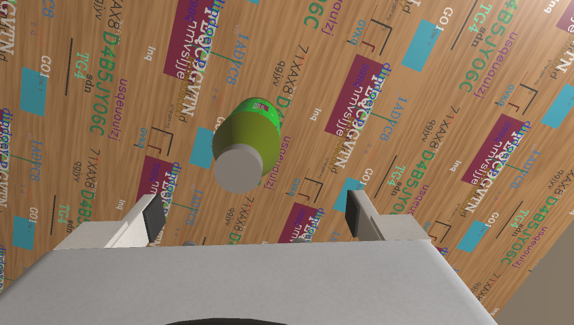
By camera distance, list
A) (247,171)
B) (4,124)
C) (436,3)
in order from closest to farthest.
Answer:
(247,171) → (436,3) → (4,124)

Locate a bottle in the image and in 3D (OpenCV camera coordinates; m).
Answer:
(244, 134), at (-0.030, -0.020, 0.196)

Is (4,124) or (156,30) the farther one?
(4,124)

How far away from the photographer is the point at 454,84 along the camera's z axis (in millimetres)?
325

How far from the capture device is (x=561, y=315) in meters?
0.41

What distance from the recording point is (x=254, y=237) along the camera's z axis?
1.270 feet

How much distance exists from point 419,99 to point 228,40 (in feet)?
0.75

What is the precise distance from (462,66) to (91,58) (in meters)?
0.41

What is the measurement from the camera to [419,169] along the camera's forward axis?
360mm

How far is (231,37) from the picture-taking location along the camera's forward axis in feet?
0.99

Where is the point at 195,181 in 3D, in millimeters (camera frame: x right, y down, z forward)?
(-117, 25, 356)

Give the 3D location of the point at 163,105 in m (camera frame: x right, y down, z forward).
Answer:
(-0.143, -0.066, 0.323)

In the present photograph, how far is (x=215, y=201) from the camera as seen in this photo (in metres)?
0.37

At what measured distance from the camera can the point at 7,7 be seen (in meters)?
0.28

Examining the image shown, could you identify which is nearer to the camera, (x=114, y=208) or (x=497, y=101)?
(x=497, y=101)

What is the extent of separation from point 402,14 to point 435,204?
24.1cm

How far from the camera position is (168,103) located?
322 millimetres

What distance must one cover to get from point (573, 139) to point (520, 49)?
0.476 ft
